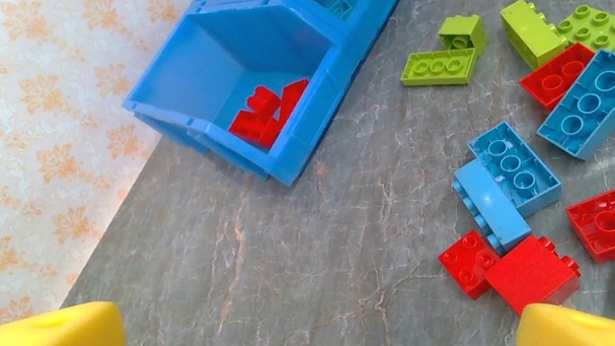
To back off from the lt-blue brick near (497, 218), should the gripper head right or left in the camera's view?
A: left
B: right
A: left
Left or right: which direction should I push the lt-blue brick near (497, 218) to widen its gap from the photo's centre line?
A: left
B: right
B: right
